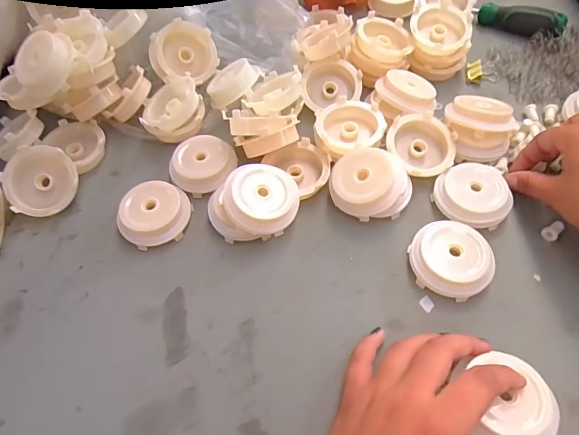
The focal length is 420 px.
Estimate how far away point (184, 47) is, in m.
0.40
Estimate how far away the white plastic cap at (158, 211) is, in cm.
33.7
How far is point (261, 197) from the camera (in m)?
0.32
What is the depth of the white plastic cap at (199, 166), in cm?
36.2
